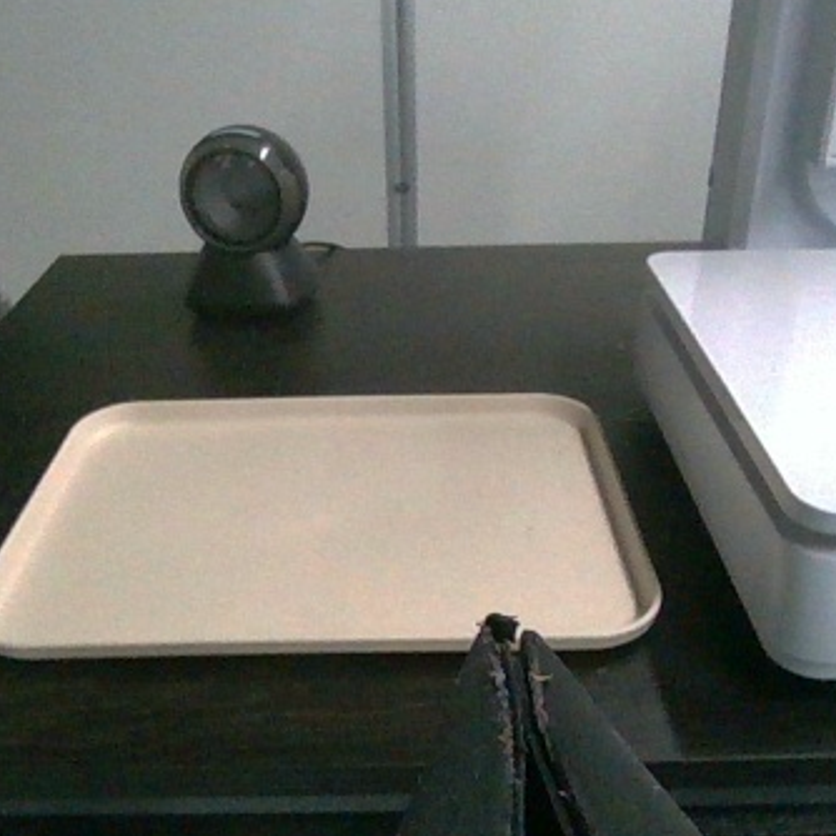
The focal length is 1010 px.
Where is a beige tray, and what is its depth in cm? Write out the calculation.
Pixel: (371, 521)
Edges: (12, 531), (632, 519)
Size in pixels = sqrt((632 - 12)**2 + (531 - 519)**2) = 620 px
True size ~ 30.5 cm
Depth = focal length * true size / size in pixels = 1010 * 30.5 / 620 = 49.7 cm
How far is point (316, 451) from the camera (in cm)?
57.6
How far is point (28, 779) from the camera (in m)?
0.379
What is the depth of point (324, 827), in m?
0.383
